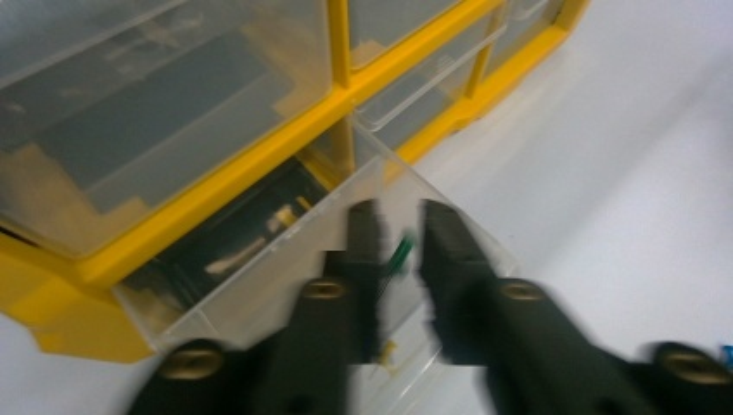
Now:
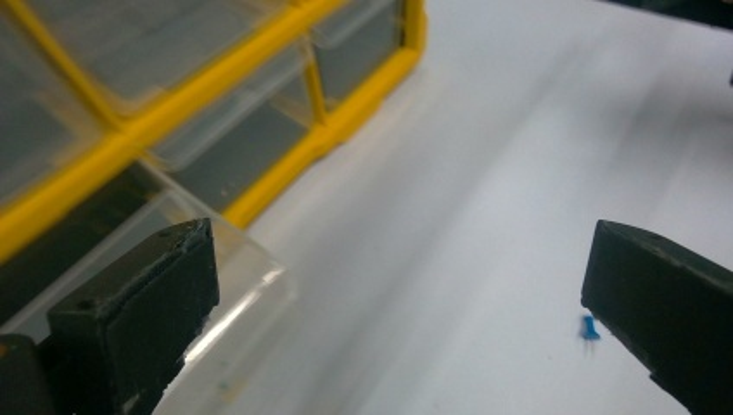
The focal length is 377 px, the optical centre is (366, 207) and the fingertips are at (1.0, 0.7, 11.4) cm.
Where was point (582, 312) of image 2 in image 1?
[722, 339]
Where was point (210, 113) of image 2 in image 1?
[411, 76]
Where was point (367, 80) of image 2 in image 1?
[514, 55]
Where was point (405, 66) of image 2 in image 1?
[552, 46]
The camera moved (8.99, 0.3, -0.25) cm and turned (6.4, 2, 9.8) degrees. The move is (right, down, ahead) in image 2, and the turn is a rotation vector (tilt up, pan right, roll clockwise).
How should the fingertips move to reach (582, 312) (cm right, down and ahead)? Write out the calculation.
In image 1: (722, 339)
Lens distortion: small
Corrected for the turn = (722, 339) rotated by (-6.4, -2, -9.8) degrees = (731, 320)
Disparity in x = 731 - 582 = 149 px
Pixels from centre = 731 - 366 = 365 px
Depth = (focal length * move right - pixels from centre * move ahead) / disparity = (377 * 8.99 - 365 * (-0.25)) / 149 = (3389.23 - (-91.25)) / 149 = 3480.48 / 149 = 23.4 cm
Right of the camera = (x - centre x) * depth / focal length = (582 - 366) * 23.4 / 377 = 13.4 cm
Down from the camera = (y - centre y) * depth / focal length = (312 - 207) * 23.4 / 377 = 6.5 cm
From the fingertips = (right, down, depth) - fingertips = (13.4, 6.5, 23.4) - (1.0, 0.7, 11.4) = (12.4, 5.8, 12.0) cm
Would the fingertips close on that exact spot? no
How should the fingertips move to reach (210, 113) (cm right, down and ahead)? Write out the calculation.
In image 1: (411, 76)
Lens distortion: small
Corrected for the turn = (411, 76) rotated by (-6.4, -2, -9.8) degrees = (378, 117)
Disparity in x = 378 - 210 = 168 px
Pixels from centre = 378 - 366 = 12 px
Depth = (focal length * move right - pixels from centre * move ahead) / disparity = (377 * 8.99 - 12 * (-0.25)) / 168 = (3389.23 - (-3)) / 168 = 3392.23 / 168 = 20.2 cm
Right of the camera: about -8.5 cm
Down from the camera: about -5.1 cm
From the fingertips = (right, down, depth) - fingertips = (-8.5, -5.1, 20.2) - (1.0, 0.7, 11.4) = (-9.5, -5.8, 8.8) cm
Would the fingertips close on that exact spot? no
